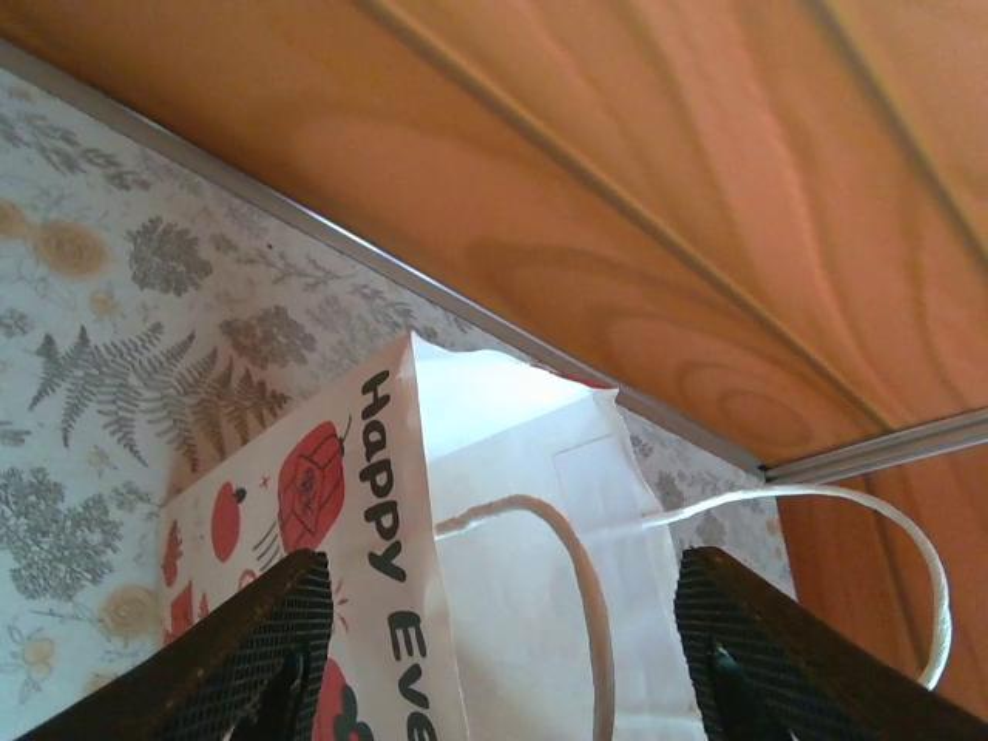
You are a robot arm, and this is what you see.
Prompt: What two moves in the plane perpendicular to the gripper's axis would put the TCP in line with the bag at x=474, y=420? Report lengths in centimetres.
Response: Go 1.3cm left and 7.2cm down.

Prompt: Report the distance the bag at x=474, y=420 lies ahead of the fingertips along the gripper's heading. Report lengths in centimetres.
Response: Roughly 16.7cm.

